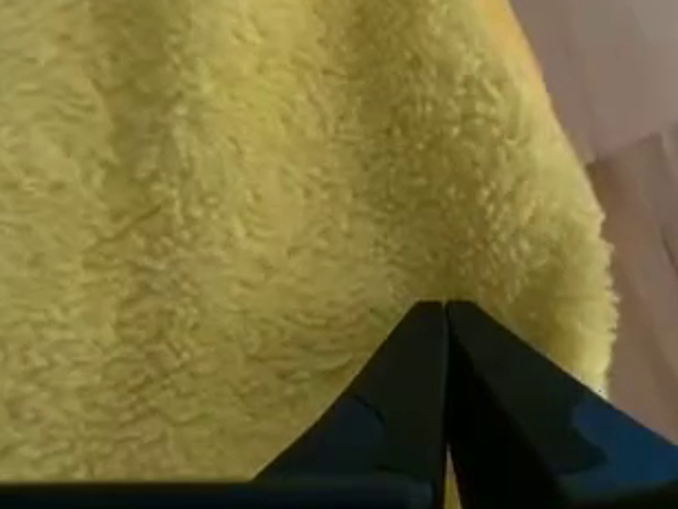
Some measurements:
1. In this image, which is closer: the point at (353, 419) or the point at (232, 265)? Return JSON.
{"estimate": "point at (353, 419)"}
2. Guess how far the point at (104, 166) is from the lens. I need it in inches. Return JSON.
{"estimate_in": 4.1}
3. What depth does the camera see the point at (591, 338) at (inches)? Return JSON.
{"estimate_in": 4.2}
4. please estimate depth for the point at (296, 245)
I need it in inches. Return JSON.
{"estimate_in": 4.3}
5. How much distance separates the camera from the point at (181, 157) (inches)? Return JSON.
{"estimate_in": 4.1}
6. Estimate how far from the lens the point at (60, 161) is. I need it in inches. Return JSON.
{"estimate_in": 4.1}
